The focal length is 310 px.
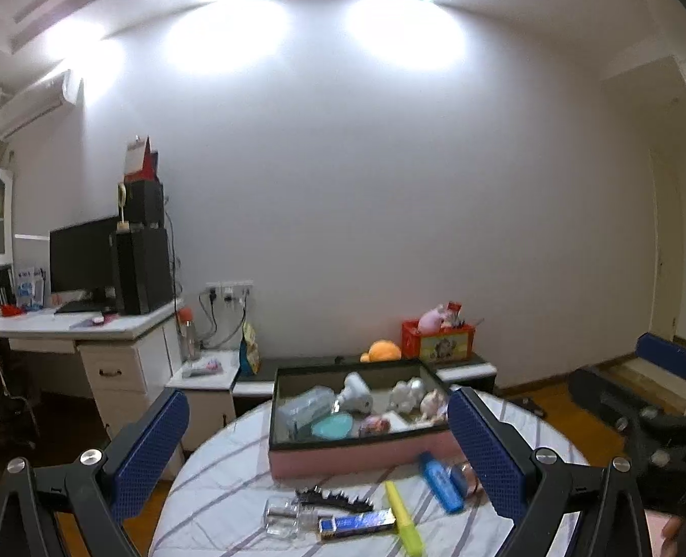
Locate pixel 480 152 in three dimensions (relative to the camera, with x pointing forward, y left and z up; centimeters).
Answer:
(154.0, -77.8, 71.0)

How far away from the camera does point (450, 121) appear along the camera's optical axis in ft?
4.919

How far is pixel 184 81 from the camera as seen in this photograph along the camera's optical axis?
4.264 feet

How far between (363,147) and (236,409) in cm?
134.4

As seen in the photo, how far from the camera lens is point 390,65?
142.3 centimetres

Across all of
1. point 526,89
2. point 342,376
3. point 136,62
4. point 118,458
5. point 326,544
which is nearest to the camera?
point 118,458

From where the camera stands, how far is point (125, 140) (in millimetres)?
1298

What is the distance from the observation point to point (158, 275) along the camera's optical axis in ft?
4.045

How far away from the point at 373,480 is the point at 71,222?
199.9 centimetres

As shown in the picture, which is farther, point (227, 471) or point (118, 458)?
point (227, 471)

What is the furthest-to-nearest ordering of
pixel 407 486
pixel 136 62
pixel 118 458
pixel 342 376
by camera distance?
pixel 136 62 → pixel 342 376 → pixel 407 486 → pixel 118 458

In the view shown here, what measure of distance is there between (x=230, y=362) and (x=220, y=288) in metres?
0.369

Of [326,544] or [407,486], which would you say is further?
[407,486]

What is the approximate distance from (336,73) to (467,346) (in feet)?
5.062

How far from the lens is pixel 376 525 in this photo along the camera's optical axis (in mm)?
243

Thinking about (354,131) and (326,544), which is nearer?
(326,544)

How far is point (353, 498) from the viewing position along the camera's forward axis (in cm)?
29.7

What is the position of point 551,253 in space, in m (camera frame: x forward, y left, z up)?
(1.666, -1.328, 0.181)

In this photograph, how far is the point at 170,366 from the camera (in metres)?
1.192

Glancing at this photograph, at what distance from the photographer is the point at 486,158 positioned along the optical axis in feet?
5.079

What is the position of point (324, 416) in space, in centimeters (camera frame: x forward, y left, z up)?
(42.1, 2.5, -20.0)

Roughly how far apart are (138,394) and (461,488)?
113.8 cm

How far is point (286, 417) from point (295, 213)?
119.3 centimetres
